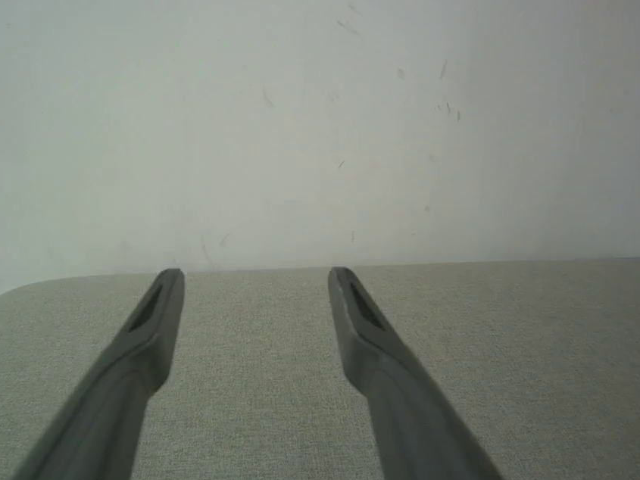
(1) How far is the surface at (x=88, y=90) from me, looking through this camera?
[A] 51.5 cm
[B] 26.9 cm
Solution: A
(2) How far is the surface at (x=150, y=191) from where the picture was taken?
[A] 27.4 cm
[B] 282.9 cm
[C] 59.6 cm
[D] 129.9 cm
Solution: C
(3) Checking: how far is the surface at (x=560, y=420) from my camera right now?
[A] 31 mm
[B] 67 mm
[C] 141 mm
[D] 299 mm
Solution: D
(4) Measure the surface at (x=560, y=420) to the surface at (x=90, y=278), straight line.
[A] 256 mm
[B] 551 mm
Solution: B
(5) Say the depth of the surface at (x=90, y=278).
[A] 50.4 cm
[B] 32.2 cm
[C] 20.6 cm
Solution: A
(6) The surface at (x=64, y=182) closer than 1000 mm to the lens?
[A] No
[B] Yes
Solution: B
